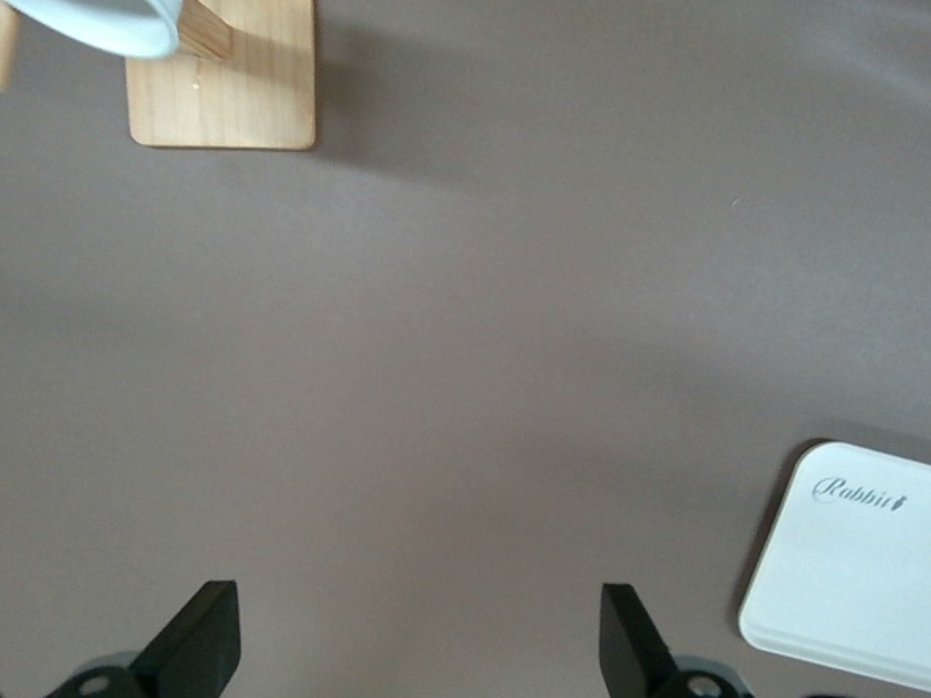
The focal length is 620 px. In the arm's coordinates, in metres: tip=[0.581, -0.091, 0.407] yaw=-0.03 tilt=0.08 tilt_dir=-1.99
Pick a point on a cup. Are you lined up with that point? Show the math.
Cup: at (138, 29)
Going straight down, the gripper lands at: (460, 379)
Offset right in the picture ≈ -0.142 m
Offset up in the picture ≈ 0.212 m
Picture right, in the arm's axes = (cos(yaw), sin(yaw)) = (cos(-0.03), sin(-0.03)) = (1.000, -0.030)
Picture up, in the arm's axes = (-sin(yaw), cos(yaw)) = (0.030, 1.000)
Move = offset right × picture right + offset up × picture up = -0.142 × (1.000, -0.030) + 0.212 × (0.030, 1.000) = (-0.136, 0.216) m
Target = tip + move = (0.581, -0.091) + (-0.136, 0.216) = (0.445, 0.125) m
Distance to move = √((-0.136)² + 0.216²) = 0.255 m
Lined up (within 0.02 m)? 0.255 ≥ 0.02, so no
